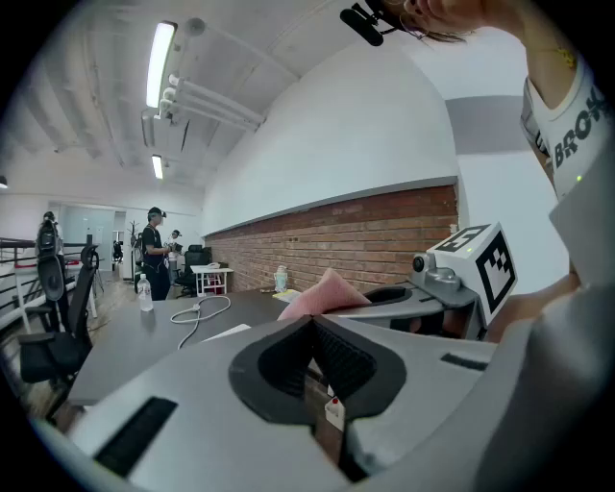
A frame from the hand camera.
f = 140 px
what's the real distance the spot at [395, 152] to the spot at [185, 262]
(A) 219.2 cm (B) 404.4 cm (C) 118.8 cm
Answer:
B
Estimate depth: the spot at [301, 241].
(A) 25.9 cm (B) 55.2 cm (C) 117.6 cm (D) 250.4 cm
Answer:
C
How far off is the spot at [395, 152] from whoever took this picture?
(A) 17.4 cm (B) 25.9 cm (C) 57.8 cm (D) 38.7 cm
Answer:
C
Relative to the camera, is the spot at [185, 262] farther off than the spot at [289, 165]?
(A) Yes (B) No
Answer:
A
